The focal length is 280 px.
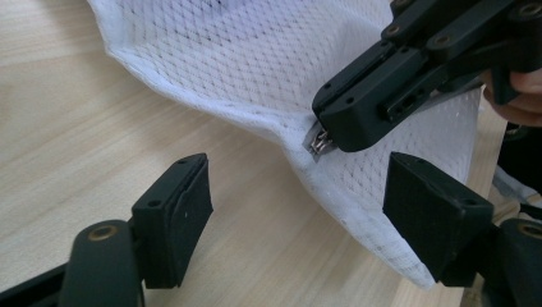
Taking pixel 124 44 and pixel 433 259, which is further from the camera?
pixel 124 44

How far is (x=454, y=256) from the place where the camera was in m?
0.067

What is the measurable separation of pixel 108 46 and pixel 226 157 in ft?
0.262

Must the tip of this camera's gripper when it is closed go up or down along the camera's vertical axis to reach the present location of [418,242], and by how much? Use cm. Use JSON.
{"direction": "down", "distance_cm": 1.8}

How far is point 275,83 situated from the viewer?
0.615ft

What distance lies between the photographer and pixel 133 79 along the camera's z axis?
0.508ft

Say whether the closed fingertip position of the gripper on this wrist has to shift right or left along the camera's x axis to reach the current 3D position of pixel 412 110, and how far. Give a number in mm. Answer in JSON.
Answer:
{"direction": "right", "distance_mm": 41}

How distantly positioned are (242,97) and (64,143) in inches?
3.74

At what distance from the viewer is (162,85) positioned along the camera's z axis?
15.0cm

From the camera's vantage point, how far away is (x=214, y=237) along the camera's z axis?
13.6cm

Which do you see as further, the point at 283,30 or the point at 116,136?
the point at 283,30

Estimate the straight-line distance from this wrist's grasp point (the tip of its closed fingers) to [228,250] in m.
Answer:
0.055

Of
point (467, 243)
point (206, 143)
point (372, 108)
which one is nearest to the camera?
point (467, 243)

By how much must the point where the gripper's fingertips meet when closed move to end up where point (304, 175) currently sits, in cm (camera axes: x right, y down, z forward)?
(0.5, 0.2, 0.6)

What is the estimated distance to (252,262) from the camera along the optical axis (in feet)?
0.453

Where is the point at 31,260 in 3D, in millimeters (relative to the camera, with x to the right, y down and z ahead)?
(-91, 40, 105)

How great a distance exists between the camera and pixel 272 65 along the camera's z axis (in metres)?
0.194

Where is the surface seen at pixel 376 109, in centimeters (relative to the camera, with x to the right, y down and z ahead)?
(3.7, -1.6, 9.8)

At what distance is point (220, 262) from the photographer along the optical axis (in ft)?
0.433

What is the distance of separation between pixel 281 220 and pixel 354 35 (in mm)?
186

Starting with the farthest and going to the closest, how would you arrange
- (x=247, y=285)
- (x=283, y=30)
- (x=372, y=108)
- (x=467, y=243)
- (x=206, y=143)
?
(x=283, y=30), (x=206, y=143), (x=247, y=285), (x=372, y=108), (x=467, y=243)

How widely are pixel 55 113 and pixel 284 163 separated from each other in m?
0.121

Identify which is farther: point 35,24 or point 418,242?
point 35,24

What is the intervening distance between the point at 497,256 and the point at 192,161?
0.274ft

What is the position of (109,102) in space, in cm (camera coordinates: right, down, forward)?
(-8.4, -2.6, 14.3)

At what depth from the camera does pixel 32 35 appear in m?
0.142
